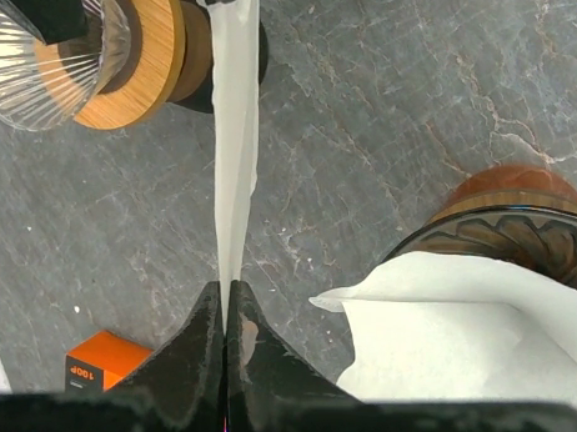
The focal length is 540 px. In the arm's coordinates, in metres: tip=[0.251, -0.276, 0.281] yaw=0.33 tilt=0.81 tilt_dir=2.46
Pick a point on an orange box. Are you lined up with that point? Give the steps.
Orange box: pixel (106, 356)
Going straight down, the gripper lands at: (417, 175)
Error right in the picture ≈ -0.258 m
Error up in the picture ≈ -0.178 m
Picture right, in the arm's axes = (cos(yaw), sin(yaw)) = (cos(0.33), sin(0.33)) = (0.946, 0.324)
Picture up, in the arm's axes = (-sin(yaw), cos(yaw)) = (-0.324, 0.946)
Move = error right · picture right + error up · picture up = -0.258 · (0.946, 0.324) + (-0.178) · (-0.324, 0.946) = (-0.186, -0.252) m
New position = tip + move = (0.251, -0.276) + (-0.186, -0.252) = (0.065, -0.528) m
Distance to move = √((-0.186)² + (-0.252)²) = 0.313 m
Lined up (within 0.02 m)? 0.313 ≥ 0.02, so no
